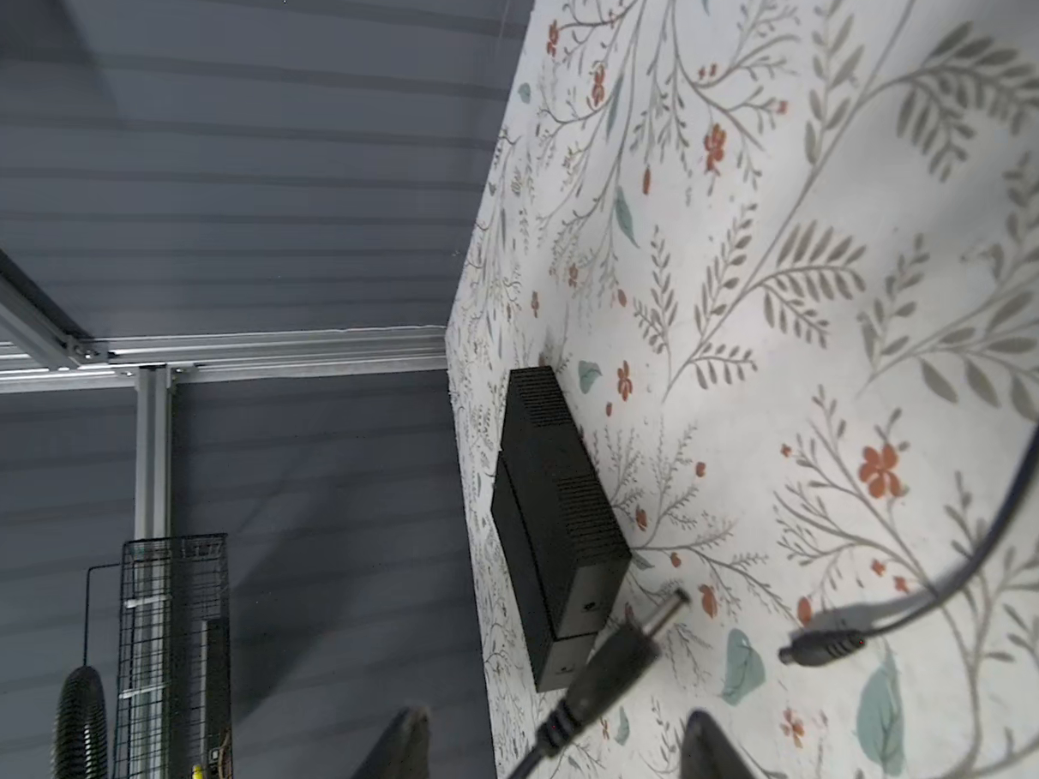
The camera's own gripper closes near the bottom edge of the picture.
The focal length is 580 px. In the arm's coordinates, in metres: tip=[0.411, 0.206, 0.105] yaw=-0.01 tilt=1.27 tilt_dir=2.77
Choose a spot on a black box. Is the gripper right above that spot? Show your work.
Black box: at (558, 524)
Going straight down, the gripper lands at: (965, 641)
Gap right in the image ≈ -0.195 m
Gap up in the image ≈ -0.031 m, ignoring height (the point only appears above the landing spot because of the viewpoint)
Image right, in the arm's axes = (cos(yaw), sin(yaw)) = (cos(-0.01), sin(-0.01)) = (1.000, -0.010)
Image up, in the arm's axes = (-sin(yaw), cos(yaw)) = (0.010, 1.000)
Move = gap right · image right + gap up · image up = -0.195 · (1.000, -0.010) + (-0.031) · (0.010, 1.000) = (-0.195, -0.029) m
Target = tip + move = (0.411, 0.206) + (-0.195, -0.029) = (0.216, 0.177) m
Distance to move = √((-0.195)² + (-0.029)²) = 0.197 m
Lined up (within 0.02 m)? 0.197 ≥ 0.02, so no
